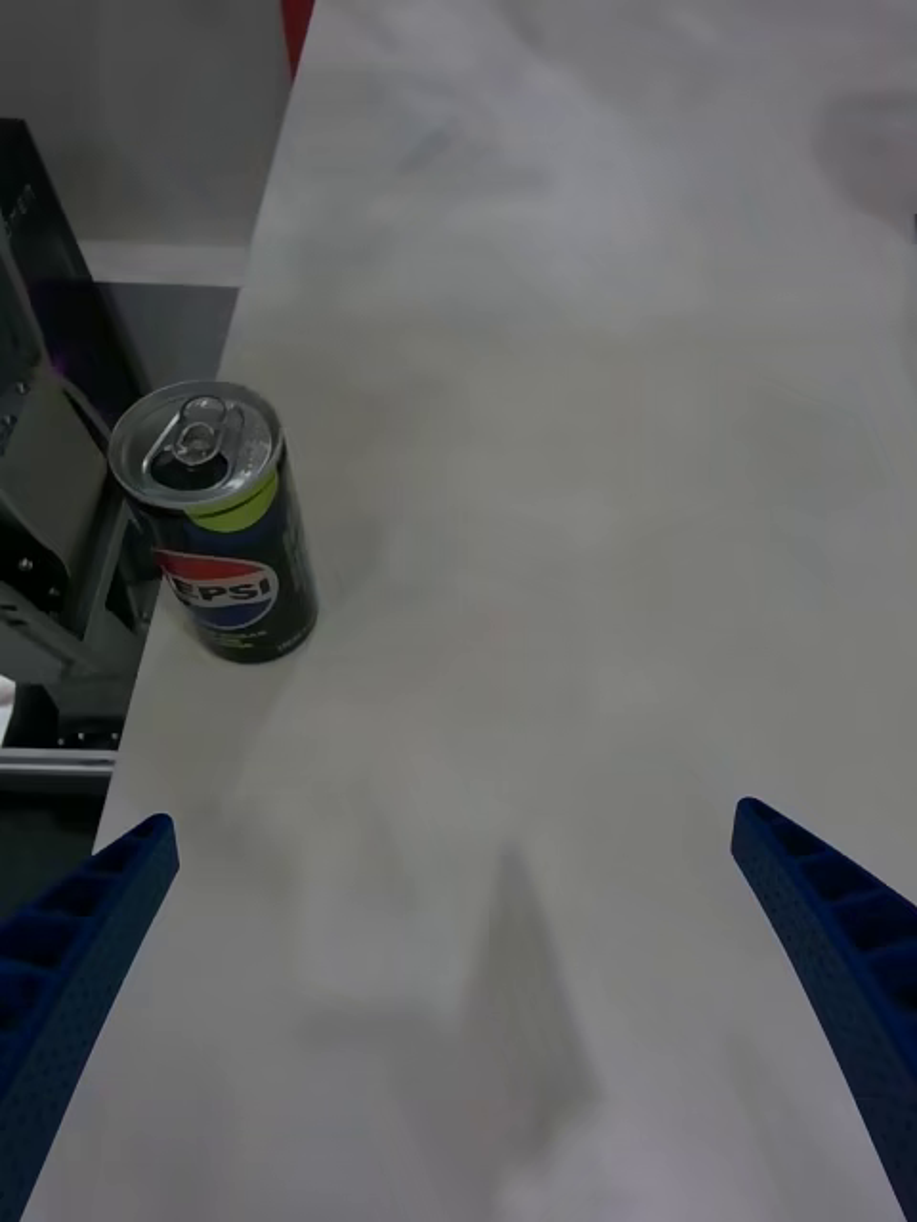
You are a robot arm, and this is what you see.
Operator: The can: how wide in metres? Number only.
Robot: 0.047
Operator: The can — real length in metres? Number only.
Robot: 0.105
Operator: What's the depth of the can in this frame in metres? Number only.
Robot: 0.215
